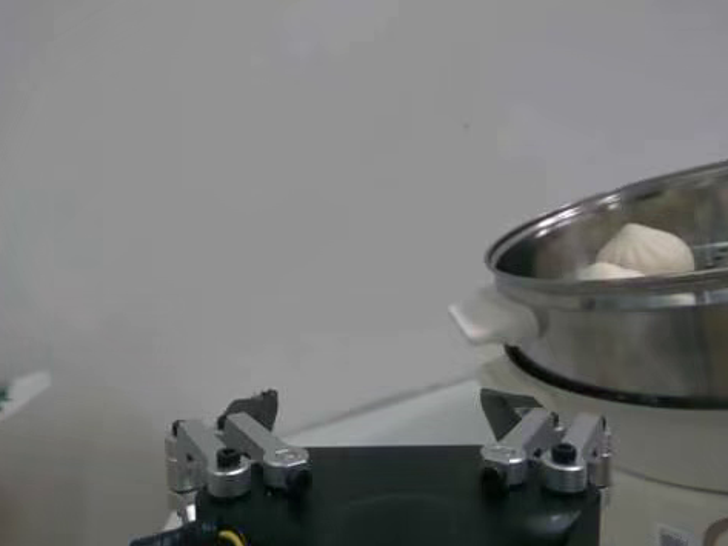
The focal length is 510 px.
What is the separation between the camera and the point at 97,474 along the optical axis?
2.318 ft

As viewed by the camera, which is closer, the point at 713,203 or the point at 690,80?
the point at 713,203

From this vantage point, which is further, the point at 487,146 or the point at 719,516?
the point at 487,146

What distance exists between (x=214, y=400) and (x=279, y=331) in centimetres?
13.5

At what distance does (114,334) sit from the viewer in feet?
2.191

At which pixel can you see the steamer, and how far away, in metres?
[673, 325], 0.247 metres

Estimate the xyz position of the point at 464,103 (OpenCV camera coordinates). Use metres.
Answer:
(0.124, -0.209, 0.629)

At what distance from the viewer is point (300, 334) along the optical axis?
0.678 m

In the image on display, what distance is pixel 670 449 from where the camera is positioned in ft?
0.888

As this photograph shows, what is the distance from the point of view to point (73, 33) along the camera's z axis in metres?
0.593

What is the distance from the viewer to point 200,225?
64.4 centimetres

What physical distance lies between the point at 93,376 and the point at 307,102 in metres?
0.464

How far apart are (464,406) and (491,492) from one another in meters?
0.497

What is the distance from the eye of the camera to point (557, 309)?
29.3cm

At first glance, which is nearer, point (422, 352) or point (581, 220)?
point (581, 220)

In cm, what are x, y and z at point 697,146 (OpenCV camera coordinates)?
(43.2, -16.3, 65.9)

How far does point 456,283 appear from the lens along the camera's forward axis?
2.210 ft

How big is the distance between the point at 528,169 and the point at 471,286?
0.544 feet
